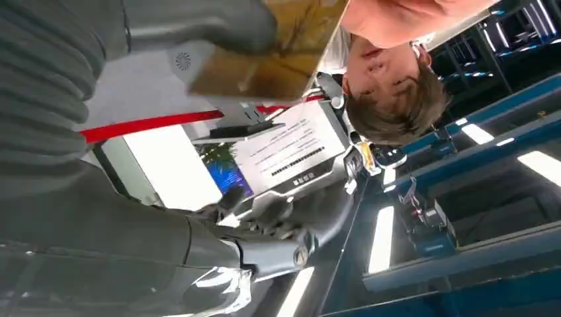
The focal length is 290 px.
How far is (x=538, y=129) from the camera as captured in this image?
289.6cm

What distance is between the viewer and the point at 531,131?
2925 millimetres
